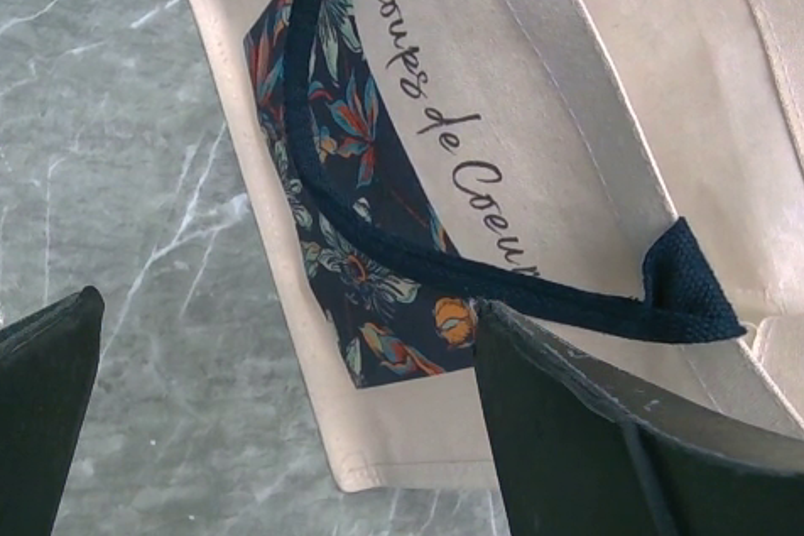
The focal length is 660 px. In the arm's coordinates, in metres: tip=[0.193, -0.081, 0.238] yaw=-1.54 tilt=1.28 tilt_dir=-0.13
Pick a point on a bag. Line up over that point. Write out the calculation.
Bag: pixel (529, 63)
Spot straight below the gripper: (81, 400)
Offset right in the image ≈ 0.081 m
Offset up in the image ≈ 0.091 m
Image right, in the arm's axes = (cos(yaw), sin(yaw)) = (cos(-1.54), sin(-1.54)) = (0.031, -1.000)
Image up, in the arm's axes = (-sin(yaw), cos(yaw)) = (1.000, 0.031)
Move = offset right × image right + offset up × image up = 0.081 × (0.031, -1.000) + 0.091 × (1.000, 0.031) = (0.094, -0.078) m
New position = tip + move = (0.193, -0.081) + (0.094, -0.078) = (0.287, -0.159) m
Length of the move = √(0.094² + (-0.078)²) = 0.122 m
Lined up before the move (within 0.02 m)? 0.122 ≥ 0.02, so no
